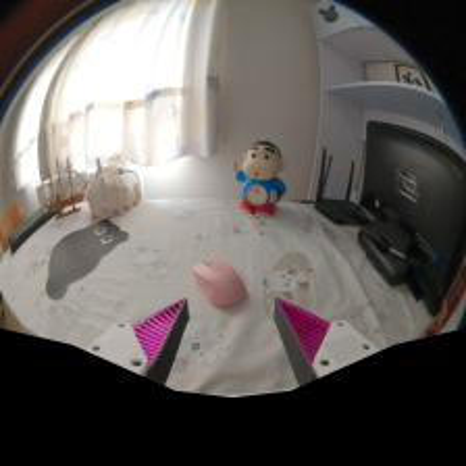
The physical width of the small pink mouse comes out to 54 mm.
The distance between the lens and the small pink mouse is 279 mm.
